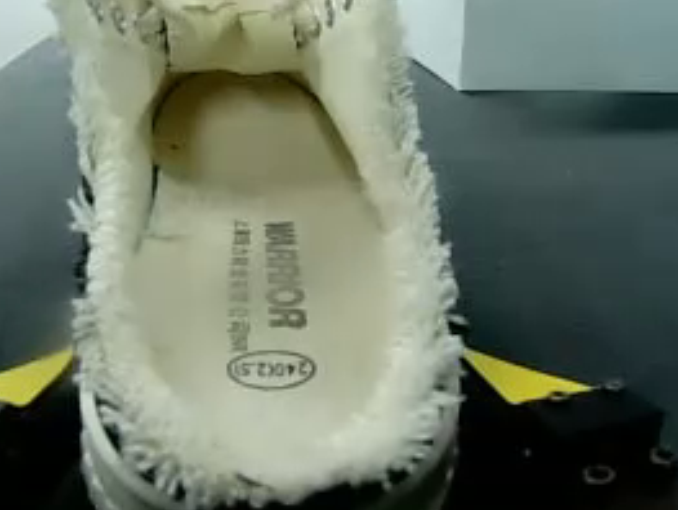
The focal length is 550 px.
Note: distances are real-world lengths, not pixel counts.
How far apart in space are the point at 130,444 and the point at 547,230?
0.579 ft

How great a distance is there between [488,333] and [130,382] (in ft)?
0.353

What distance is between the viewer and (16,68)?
16.40 inches

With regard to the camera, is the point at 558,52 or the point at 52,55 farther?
the point at 52,55

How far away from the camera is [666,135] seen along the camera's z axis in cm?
30.2

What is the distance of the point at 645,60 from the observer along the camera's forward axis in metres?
0.370

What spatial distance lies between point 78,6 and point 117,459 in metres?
0.099

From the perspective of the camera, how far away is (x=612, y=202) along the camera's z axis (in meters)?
0.224

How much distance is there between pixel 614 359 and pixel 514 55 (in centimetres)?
26.9

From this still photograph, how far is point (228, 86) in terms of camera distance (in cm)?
18.8

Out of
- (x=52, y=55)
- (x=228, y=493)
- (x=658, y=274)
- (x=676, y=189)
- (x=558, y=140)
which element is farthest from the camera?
(x=52, y=55)

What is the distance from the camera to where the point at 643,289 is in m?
0.169

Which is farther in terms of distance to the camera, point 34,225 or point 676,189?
point 676,189

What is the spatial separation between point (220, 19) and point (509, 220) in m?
0.135

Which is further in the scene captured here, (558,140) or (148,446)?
(558,140)

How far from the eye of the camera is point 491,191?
0.230m

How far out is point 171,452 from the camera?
0.231 ft

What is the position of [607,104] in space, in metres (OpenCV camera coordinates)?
(0.197, -0.100, 0.348)

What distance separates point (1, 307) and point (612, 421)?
165 mm

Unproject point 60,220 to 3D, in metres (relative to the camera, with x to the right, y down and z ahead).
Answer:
(-0.109, -0.011, 0.194)

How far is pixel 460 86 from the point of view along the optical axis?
35.4cm

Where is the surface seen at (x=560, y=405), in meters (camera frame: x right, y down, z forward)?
(0.037, 0.026, 0.083)

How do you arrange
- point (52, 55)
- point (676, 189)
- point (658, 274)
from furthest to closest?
point (52, 55), point (676, 189), point (658, 274)
